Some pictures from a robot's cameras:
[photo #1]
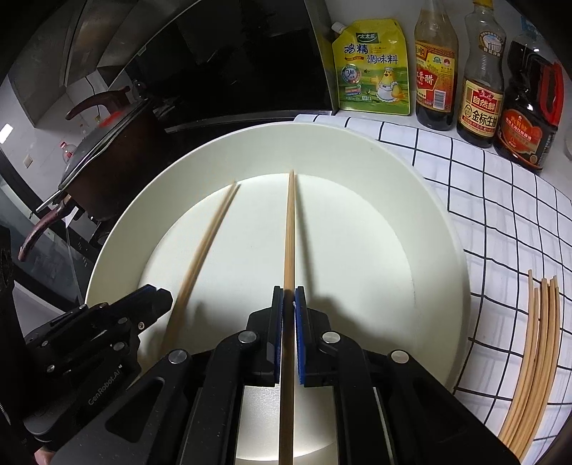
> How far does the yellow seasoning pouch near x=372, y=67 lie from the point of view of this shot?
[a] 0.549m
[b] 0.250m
b
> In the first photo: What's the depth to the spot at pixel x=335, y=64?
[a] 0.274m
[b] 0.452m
a
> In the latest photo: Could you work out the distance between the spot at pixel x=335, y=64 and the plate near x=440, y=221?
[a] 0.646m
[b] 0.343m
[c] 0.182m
b
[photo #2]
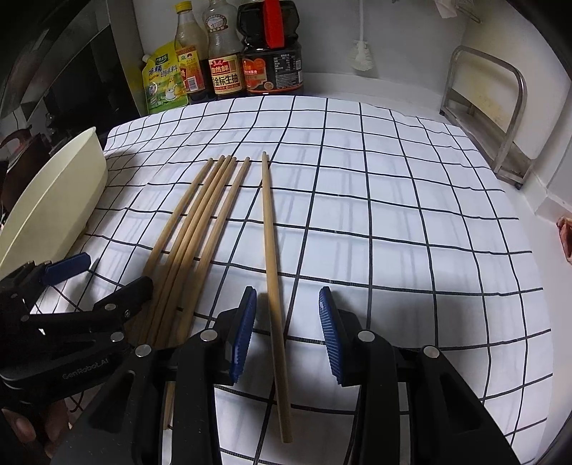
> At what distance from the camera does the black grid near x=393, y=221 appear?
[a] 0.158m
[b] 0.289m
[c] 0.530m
a
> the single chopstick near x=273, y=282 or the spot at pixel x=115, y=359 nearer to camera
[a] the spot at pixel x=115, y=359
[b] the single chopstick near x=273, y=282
a
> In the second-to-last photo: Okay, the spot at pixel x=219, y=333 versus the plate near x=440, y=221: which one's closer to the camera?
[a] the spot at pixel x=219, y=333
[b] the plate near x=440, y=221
b
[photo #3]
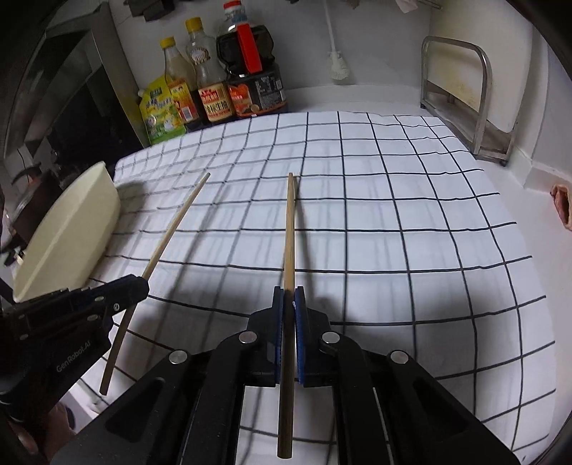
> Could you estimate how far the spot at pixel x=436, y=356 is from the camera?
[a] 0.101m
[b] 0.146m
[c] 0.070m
a
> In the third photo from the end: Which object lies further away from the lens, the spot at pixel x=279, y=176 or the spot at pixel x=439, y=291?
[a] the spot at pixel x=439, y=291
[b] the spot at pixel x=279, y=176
b
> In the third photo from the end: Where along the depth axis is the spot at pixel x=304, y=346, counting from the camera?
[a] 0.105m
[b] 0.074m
b
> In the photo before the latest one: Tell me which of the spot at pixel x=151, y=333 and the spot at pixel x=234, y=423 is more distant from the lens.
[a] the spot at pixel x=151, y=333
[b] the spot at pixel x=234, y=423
a
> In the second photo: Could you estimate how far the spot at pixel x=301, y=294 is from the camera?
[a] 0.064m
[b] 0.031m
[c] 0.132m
c
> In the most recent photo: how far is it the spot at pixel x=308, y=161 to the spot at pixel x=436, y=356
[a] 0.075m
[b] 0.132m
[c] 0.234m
c
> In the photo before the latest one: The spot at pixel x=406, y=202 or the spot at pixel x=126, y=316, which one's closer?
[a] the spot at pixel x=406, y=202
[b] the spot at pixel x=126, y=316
b
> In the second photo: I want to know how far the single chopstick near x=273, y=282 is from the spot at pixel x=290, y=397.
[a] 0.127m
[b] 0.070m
b
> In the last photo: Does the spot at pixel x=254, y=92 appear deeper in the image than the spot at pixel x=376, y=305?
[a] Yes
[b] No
a
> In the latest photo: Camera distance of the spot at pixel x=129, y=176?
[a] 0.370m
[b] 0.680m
a
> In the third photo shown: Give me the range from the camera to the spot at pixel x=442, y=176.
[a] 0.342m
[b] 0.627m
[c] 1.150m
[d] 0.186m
d
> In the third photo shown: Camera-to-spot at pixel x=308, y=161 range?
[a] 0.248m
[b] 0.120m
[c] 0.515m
a
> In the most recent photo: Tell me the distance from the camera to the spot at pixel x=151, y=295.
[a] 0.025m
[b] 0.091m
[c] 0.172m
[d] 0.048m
c
